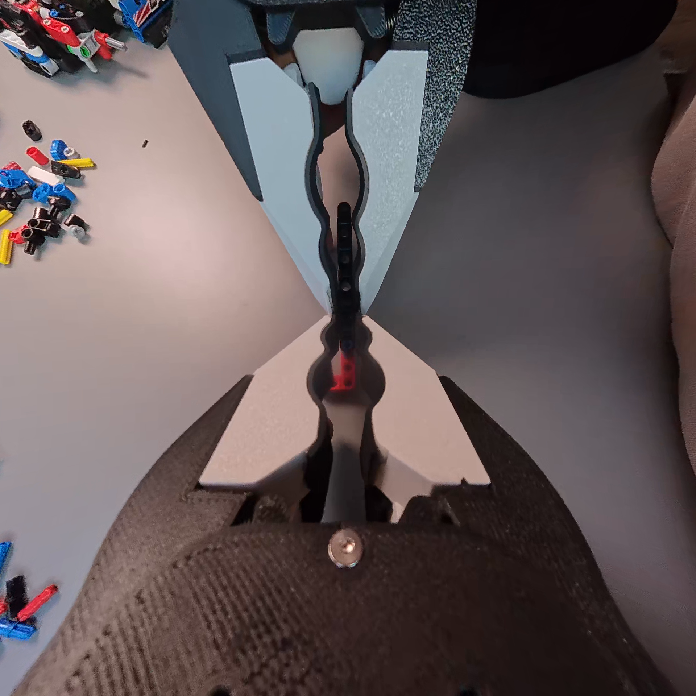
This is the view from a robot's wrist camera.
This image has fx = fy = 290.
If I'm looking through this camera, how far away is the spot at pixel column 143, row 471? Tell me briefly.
Along the camera's viewing axis, the spot at pixel column 143, row 471 is 15.1 cm out.
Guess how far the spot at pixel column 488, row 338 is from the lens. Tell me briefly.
The spot at pixel column 488, row 338 has a depth from the camera of 16.8 cm.
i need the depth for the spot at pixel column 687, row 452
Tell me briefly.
The spot at pixel column 687, row 452 lies at roughly 14.7 cm from the camera.
